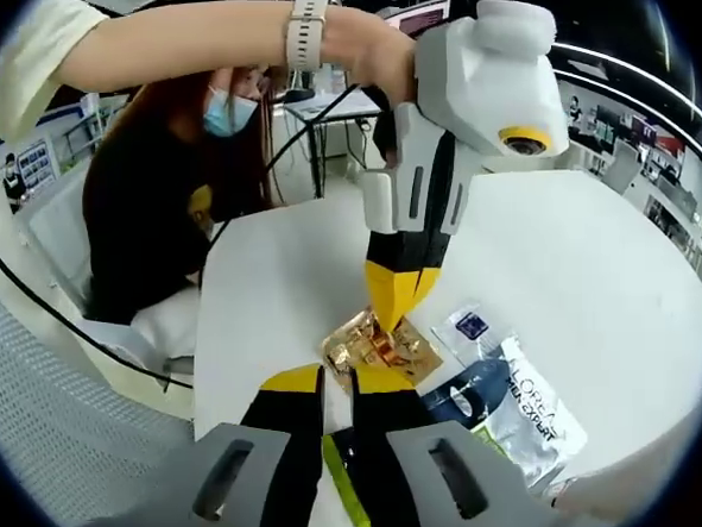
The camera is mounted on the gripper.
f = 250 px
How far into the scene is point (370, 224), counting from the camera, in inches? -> 5in
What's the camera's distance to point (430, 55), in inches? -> 3in
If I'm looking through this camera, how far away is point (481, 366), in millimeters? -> 154mm
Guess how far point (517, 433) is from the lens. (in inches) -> 4in
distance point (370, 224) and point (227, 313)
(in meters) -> 0.16m
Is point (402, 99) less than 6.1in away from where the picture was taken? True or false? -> true
